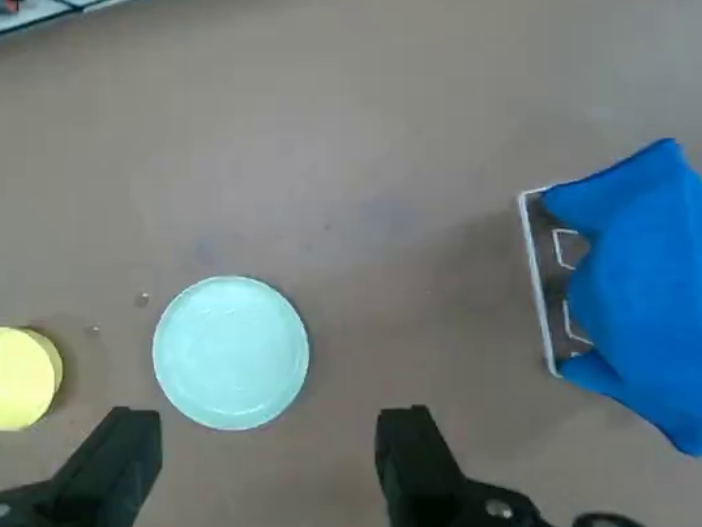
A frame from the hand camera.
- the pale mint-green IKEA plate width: 7.4 in
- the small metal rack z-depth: 23.8 in
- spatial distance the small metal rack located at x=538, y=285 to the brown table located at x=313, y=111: 13.3 in
